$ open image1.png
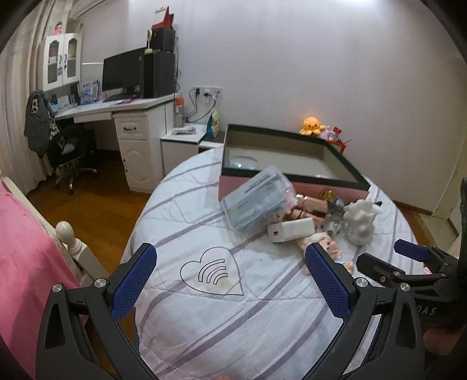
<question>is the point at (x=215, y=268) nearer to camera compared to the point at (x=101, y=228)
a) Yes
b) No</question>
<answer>a</answer>
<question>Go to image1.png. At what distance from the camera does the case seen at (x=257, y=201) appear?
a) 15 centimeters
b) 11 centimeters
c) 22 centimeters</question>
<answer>c</answer>
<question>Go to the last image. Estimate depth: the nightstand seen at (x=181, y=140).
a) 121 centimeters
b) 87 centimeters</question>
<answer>a</answer>
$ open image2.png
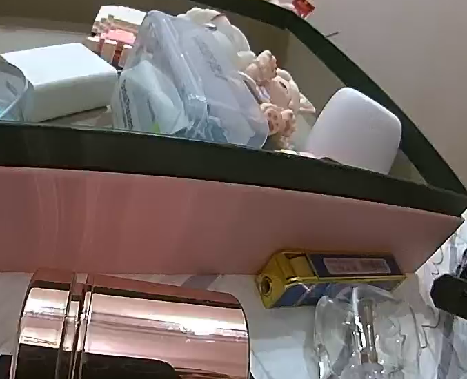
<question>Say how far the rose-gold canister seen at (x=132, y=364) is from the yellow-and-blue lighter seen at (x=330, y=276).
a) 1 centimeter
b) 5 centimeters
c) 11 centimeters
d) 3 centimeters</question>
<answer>c</answer>
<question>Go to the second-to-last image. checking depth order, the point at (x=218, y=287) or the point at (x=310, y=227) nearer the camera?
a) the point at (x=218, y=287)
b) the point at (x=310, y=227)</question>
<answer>a</answer>
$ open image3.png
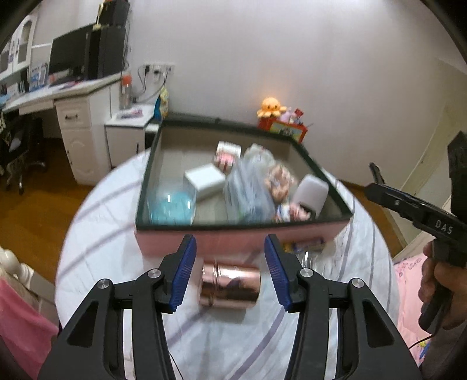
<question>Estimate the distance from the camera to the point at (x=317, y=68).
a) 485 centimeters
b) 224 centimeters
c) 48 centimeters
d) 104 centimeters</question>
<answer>d</answer>
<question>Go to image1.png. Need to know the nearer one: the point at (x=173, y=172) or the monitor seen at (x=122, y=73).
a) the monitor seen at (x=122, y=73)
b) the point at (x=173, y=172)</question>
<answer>b</answer>
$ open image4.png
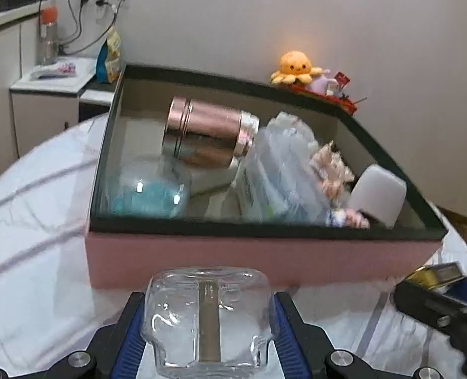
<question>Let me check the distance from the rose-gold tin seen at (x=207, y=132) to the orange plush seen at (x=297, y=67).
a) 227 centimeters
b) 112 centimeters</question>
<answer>b</answer>
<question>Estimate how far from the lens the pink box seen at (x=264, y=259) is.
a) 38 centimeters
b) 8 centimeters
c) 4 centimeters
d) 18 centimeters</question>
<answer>d</answer>
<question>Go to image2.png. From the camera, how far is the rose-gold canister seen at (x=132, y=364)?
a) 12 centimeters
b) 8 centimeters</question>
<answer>b</answer>
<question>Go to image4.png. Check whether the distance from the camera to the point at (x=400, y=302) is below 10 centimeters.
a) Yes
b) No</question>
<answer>b</answer>
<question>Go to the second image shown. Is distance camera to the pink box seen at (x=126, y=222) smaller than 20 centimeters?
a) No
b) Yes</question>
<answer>b</answer>
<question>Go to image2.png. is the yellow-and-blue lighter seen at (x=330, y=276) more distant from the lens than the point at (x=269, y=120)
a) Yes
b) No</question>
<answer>b</answer>
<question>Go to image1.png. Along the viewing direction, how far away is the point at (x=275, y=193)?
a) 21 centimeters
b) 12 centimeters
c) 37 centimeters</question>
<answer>a</answer>
